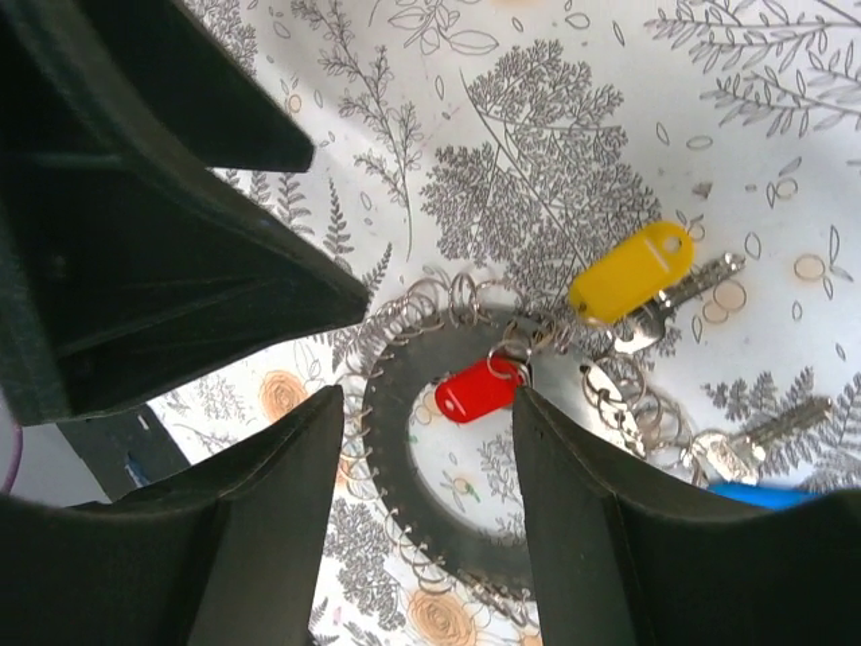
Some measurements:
Operator: Should the small key at [647, 322] go left or right if it is to be horizontally centred in this photo?
A: left
B: right
Robot: A
Operator: Looking at this image, is the yellow-tagged key at [647, 263] to the left of the gripper?
A: Yes
B: No
Robot: B
Operator: Gripper fixed: must the red key at [474, 393] move left to align with it?
A: No
B: Yes
Robot: B
